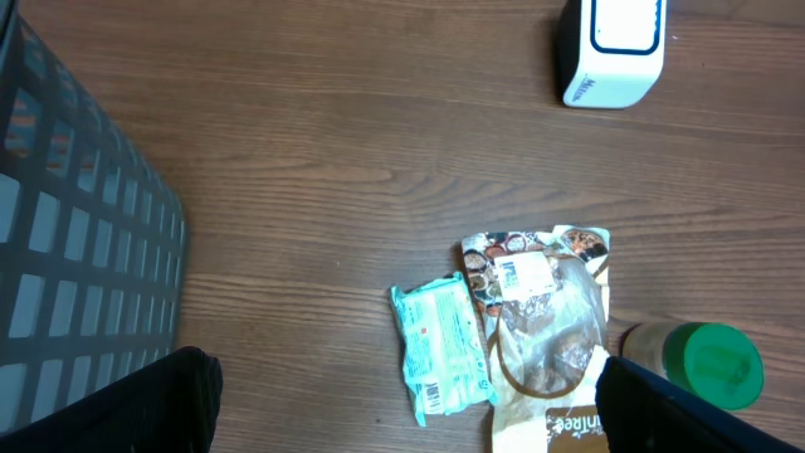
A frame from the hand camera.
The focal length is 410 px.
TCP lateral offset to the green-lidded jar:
right by 23.5 cm
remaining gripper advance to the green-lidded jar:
17.3 cm
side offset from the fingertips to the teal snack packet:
right by 3.7 cm
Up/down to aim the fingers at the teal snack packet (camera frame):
down
